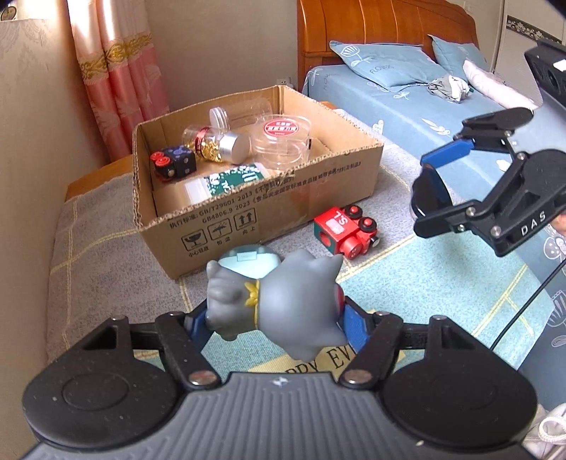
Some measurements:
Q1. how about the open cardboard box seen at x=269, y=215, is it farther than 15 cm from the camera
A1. yes

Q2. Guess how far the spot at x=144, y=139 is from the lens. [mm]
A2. 349 mm

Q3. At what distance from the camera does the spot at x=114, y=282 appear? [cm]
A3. 23.9 cm

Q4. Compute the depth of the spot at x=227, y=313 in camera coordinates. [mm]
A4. 120 mm

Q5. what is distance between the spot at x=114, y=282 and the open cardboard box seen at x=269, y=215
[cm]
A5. 18.0 cm

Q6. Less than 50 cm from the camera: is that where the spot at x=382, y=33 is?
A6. no

